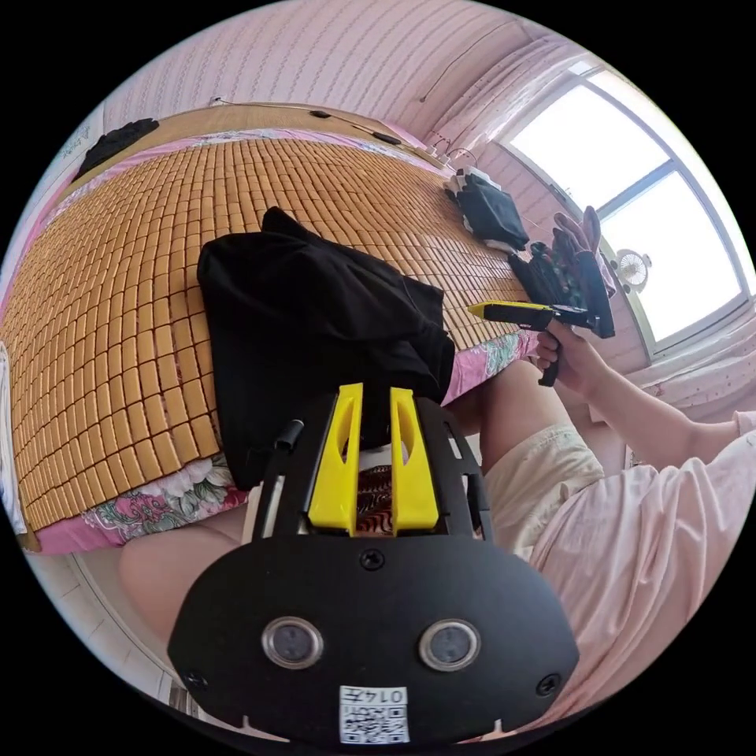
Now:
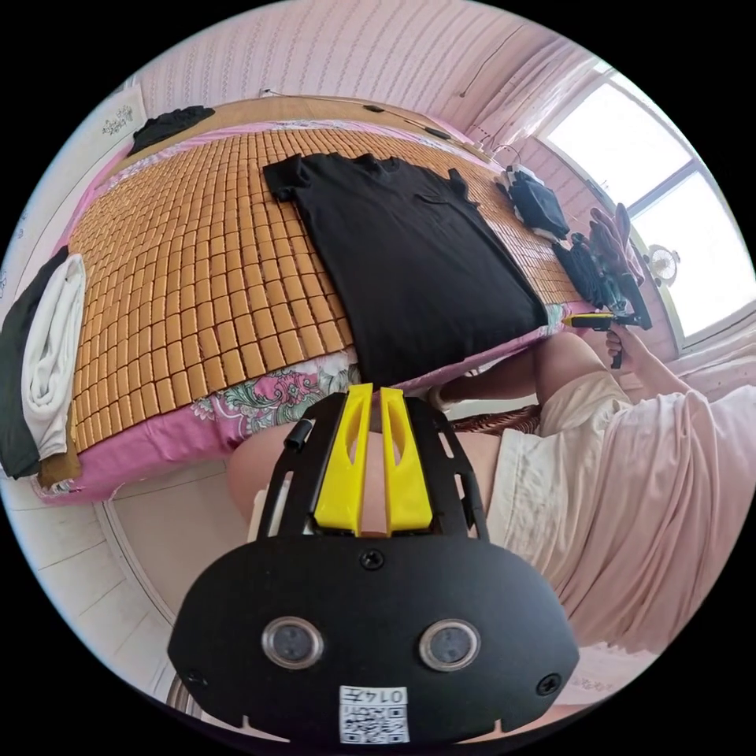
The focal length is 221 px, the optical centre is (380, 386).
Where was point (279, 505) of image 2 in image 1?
on the gripper
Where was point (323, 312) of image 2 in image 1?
[158, 418]
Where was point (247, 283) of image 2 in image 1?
[97, 381]
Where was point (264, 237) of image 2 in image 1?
[116, 311]
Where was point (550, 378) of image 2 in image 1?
[500, 432]
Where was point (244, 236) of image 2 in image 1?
[101, 312]
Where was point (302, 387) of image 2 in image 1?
[154, 507]
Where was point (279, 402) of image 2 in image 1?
[141, 519]
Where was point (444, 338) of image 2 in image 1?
hidden
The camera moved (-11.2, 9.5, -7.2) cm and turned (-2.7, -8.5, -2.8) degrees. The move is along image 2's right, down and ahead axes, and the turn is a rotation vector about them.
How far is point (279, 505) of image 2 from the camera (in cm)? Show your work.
Match in image 1: it moves with the camera, so can't triangulate
Depth by eye ≈ 6.3 cm
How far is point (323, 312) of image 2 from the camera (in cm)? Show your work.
Match in image 1: (158, 418)
Lens distortion: too large to triangulate
Depth by eye ≈ 23.6 cm
